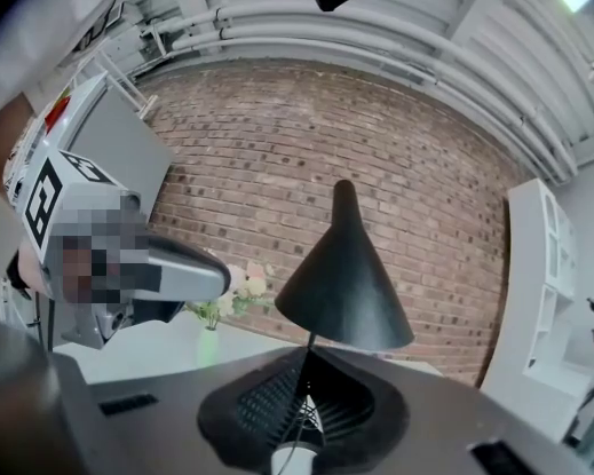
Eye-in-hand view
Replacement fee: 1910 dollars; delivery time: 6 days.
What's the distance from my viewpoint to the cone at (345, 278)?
Approx. 0.157 meters
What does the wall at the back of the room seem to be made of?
Brick
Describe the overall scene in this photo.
A wide-angle view shows a room with a brick wall, white pipes along the ceiling and a white shelving unit on the right. A black cone-shaped lampshade is in the middle, with pale flowers behind it on a white surface. Part of a device with black-and-white square markers is on the left, and dark gripper parts fill the bottom.
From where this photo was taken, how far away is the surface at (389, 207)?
Approx. 0.777 meters
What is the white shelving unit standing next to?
The brick wall
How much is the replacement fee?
1910 dollars
